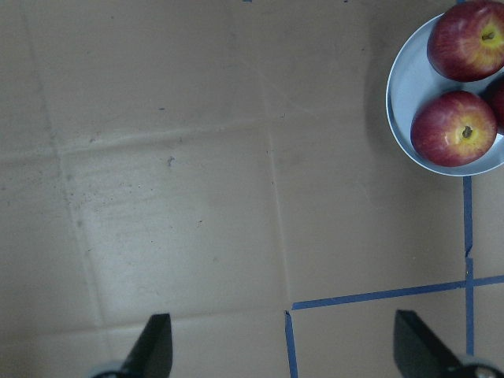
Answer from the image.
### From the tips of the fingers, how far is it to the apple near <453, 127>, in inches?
11.8

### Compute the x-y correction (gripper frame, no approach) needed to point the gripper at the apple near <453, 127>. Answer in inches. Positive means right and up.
7.3, 3.9

